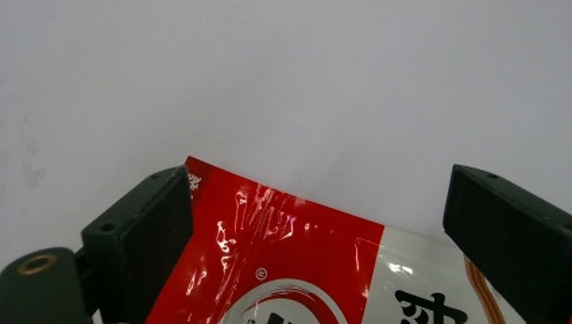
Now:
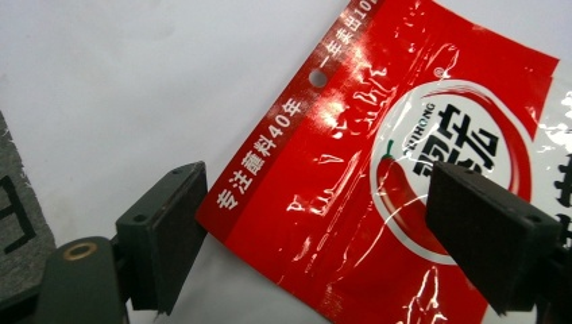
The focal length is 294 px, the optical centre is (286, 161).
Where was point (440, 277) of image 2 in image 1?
out of view
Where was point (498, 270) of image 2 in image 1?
on the gripper
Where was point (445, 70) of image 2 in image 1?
[267, 270]
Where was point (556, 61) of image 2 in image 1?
[382, 227]
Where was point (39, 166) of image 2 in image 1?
out of view
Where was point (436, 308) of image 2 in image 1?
out of view
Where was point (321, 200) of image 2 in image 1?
out of view
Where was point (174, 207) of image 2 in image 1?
on the gripper
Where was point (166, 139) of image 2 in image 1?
out of view
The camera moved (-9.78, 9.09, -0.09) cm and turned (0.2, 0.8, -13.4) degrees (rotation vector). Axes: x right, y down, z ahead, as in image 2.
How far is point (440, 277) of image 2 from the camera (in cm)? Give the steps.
Same point in image 1: out of view, so can't triangulate
Estimated depth ≈ 10.2 cm
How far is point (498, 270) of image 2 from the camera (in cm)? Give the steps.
Same point in image 1: it moves with the camera, so can't triangulate
Estimated depth ≈ 6.5 cm
